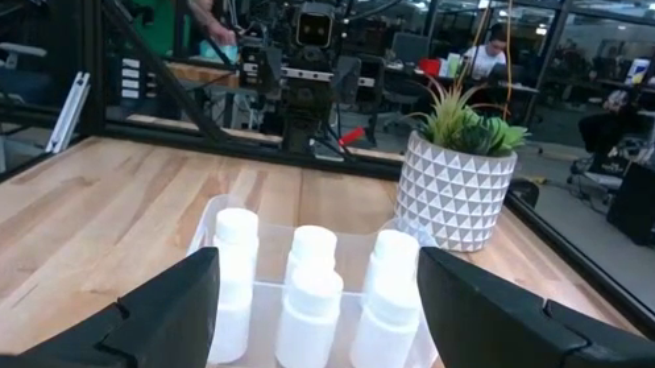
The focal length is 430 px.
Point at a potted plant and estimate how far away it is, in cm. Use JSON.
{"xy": [459, 164], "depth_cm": 49.3}
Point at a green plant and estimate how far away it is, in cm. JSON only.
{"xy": [471, 133], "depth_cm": 50.0}
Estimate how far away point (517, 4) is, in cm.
397.5
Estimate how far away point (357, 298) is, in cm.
28.2
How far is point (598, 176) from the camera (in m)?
3.37
